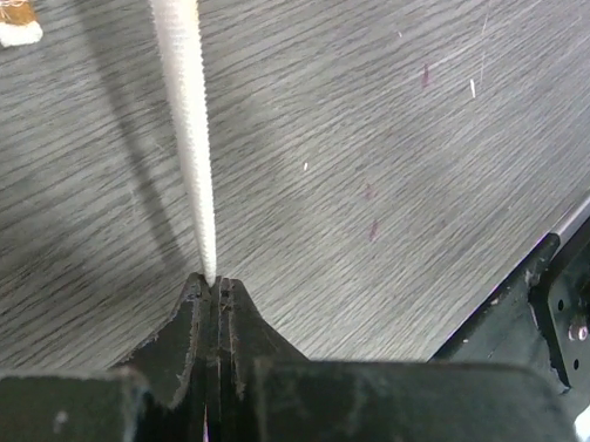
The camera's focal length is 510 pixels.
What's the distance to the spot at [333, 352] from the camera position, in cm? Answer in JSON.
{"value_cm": 19.8}
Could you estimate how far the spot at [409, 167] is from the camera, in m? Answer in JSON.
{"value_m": 0.225}
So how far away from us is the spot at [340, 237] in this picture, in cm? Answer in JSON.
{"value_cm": 19.9}
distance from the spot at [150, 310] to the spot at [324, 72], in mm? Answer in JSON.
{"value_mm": 108}
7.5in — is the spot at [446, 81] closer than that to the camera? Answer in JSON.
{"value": false}
